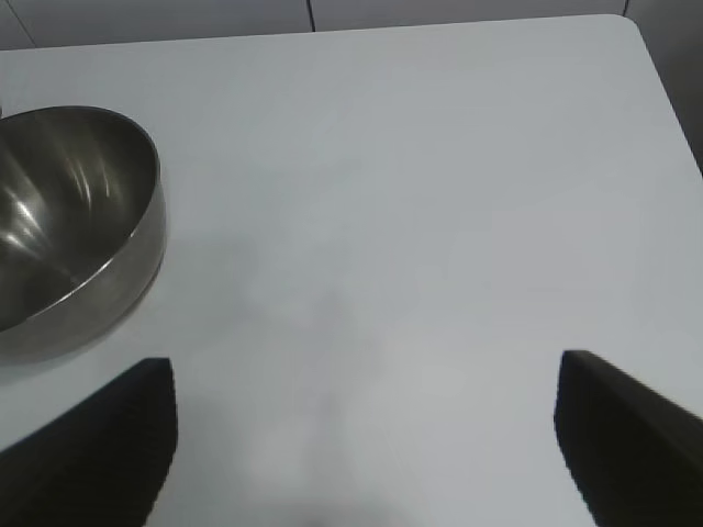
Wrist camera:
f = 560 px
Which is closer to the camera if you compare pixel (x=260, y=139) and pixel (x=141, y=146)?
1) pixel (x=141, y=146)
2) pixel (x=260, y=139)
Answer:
1) pixel (x=141, y=146)
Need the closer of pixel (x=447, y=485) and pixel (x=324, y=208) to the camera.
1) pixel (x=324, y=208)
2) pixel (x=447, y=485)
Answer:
2) pixel (x=447, y=485)
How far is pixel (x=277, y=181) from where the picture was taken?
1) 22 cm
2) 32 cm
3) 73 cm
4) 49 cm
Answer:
4) 49 cm
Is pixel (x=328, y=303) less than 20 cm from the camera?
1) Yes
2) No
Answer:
2) No
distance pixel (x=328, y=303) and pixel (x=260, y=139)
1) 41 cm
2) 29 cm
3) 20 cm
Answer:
3) 20 cm
